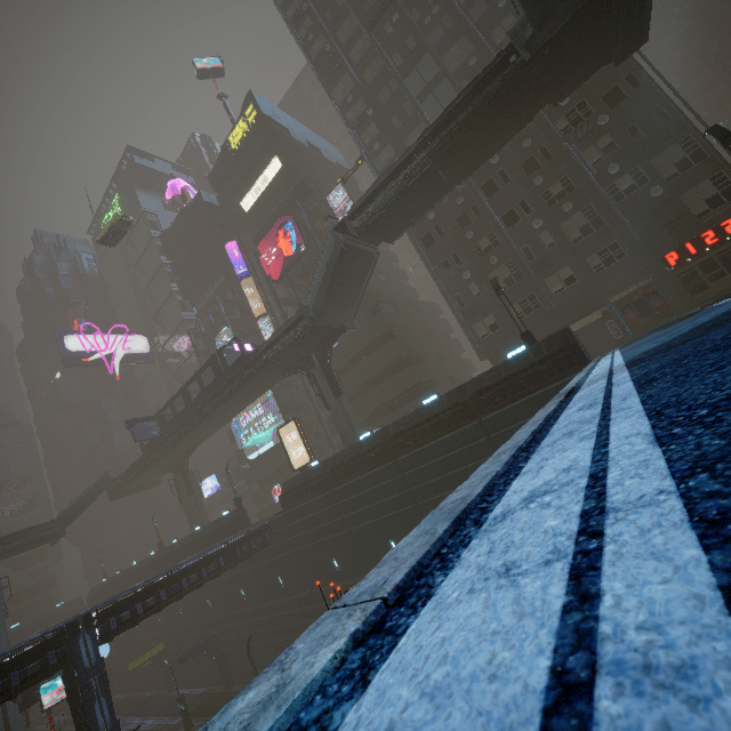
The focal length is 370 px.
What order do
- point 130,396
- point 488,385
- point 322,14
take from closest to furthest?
point 488,385 → point 322,14 → point 130,396

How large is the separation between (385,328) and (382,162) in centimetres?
1496

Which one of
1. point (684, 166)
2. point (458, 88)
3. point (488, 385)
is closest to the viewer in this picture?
point (488, 385)

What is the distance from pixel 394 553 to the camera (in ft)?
5.19

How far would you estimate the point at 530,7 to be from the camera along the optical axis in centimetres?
1620

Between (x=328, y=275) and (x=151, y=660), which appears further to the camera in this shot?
(x=151, y=660)

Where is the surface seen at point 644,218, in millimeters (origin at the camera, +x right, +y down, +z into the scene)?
(17430, -9161, 22812)

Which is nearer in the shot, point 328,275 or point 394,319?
point 328,275

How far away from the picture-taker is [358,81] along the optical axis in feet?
112

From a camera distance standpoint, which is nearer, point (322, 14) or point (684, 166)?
point (684, 166)

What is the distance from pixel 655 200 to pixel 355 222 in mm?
18532

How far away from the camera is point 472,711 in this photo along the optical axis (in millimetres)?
579

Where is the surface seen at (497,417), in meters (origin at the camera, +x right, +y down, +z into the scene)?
(6.82, 2.69, 18.91)

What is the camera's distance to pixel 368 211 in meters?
23.5

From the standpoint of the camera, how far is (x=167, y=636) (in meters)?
40.3

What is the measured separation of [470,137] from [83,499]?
52230 millimetres

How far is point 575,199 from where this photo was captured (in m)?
26.1

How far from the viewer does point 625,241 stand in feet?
79.4

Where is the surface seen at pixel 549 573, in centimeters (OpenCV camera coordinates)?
(43, 49, 86)

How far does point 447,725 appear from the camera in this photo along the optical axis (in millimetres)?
575

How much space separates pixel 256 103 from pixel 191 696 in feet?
210

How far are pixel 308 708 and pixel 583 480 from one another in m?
1.16

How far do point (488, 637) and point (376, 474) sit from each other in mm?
23517
